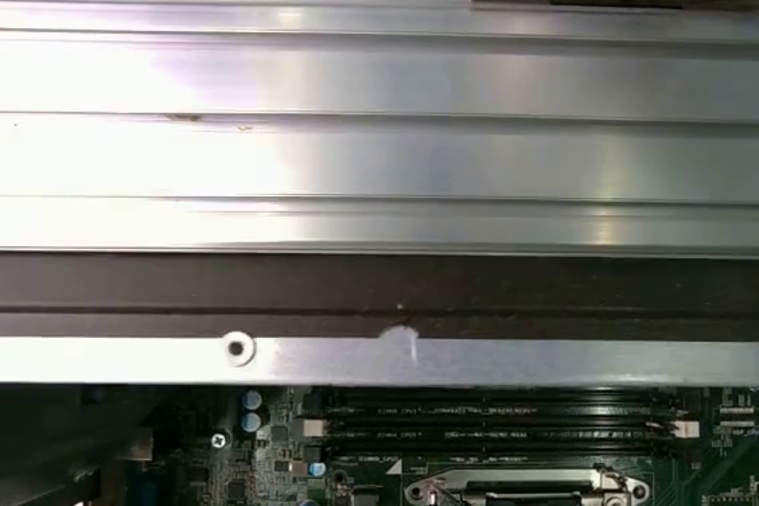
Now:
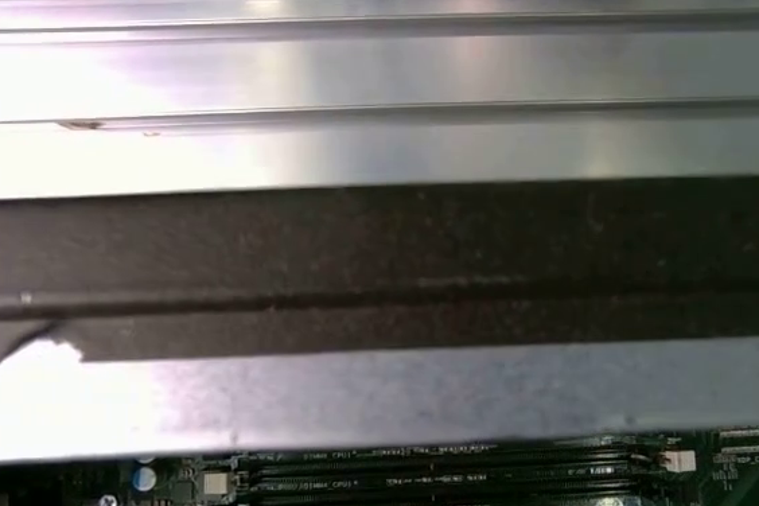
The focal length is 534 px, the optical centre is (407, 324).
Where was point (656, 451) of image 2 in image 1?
[667, 420]
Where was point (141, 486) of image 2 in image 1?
[248, 428]
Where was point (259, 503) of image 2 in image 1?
[341, 446]
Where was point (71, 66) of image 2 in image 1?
[180, 65]
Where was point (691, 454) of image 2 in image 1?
[695, 424]
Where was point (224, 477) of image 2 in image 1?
[318, 422]
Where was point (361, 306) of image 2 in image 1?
[557, 317]
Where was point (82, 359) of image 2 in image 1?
[418, 337]
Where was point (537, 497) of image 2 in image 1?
[567, 453]
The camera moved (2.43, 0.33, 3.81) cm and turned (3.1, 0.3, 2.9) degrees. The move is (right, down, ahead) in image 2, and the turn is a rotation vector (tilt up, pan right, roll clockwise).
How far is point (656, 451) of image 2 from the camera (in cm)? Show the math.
Match in image 1: (667, 420)
Lens distortion: small
Without the rotation = (667, 420) rotated by (-3.1, -0.3, -2.9) degrees = (672, 436)
Shift in x = 672 - 656 = 16 px
Pixels from centre = 672 - 407 = 265 px
Depth = (focal length × move right - pixels from centre × move ahead) / shift = (534 × 2.43 - 265 × 3.81) / 16 = (1297.62 - 1009.65) / 16 = 287.97 / 16 = 18.0 cm
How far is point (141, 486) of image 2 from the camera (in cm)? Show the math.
Match in image 1: (248, 428)
Lens distortion: small
Without the rotation = (248, 428) rotated by (-3.1, -0.3, -2.9) degrees = (249, 467)
Shift in x = 249 - 141 = 108 px
Pixels from centre = 249 - 407 = -158 px
Depth = (focal length × move right - pixels from centre × move ahead) / shift = (534 × 2.43 - (-158) × 3.81) / 108 = (1297.62 - (-601.98)) / 108 = 1899.6 / 108 = 17.6 cm
